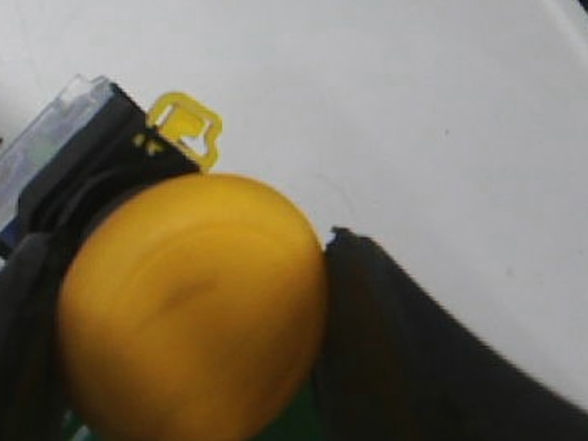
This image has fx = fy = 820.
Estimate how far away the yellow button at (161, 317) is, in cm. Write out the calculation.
True size ~ 3.7 cm
Edges: (59, 317), (324, 317)
Apparent size = 324 - 59 = 265 px
Distance = focal length * true size / apparent size = 820 * 3.7 / 265 = 11.4 cm
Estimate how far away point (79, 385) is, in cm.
11.0
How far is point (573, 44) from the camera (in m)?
0.372
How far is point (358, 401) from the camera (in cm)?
10.4
